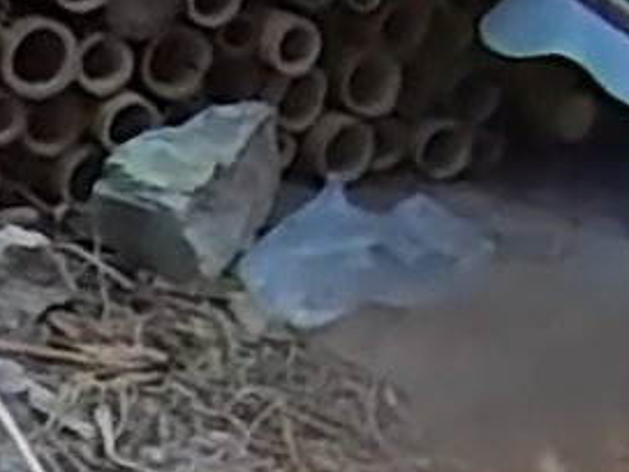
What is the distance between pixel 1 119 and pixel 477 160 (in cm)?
52.9

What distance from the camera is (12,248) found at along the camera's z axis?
1.249m

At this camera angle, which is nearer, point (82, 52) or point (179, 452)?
point (179, 452)

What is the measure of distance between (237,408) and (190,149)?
0.293 meters

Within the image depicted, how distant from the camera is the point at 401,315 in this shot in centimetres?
129.0

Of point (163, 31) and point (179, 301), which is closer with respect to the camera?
point (179, 301)

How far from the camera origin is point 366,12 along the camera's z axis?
151.9cm

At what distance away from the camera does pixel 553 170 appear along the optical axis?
1.700 meters

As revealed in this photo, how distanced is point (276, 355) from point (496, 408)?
0.175 m

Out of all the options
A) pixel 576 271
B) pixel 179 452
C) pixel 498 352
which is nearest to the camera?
pixel 179 452

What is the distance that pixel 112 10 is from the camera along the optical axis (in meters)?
1.421

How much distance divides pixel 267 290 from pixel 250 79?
26.5 centimetres

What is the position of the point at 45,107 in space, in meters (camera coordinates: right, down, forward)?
(-0.243, -0.116, 1.403)

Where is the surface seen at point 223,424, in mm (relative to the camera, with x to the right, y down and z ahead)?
(-66, 136, 1137)

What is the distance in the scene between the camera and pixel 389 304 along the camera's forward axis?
1.303 metres

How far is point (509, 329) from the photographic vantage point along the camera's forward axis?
1.321m

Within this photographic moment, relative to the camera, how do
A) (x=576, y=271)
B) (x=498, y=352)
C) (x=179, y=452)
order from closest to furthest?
(x=179, y=452) → (x=498, y=352) → (x=576, y=271)

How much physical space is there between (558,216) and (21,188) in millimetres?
544

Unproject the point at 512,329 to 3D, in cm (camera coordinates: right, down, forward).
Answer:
(16.3, 7.7, 132.2)

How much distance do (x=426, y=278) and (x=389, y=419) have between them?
0.721 feet

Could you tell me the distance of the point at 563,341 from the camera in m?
1.311

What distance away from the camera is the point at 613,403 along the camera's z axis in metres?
1.236
